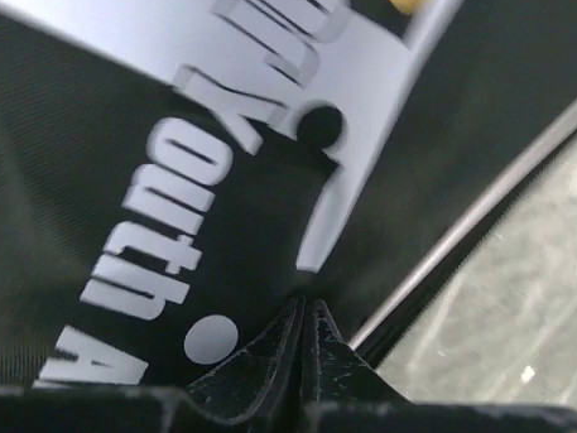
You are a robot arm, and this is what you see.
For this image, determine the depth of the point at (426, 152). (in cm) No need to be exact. 16 centimetres.
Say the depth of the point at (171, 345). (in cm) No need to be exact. 14 centimetres.
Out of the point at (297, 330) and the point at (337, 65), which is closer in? The point at (297, 330).
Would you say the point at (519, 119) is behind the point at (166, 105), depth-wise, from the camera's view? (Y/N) Y.
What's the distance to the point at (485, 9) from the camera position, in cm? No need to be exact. 15 centimetres.
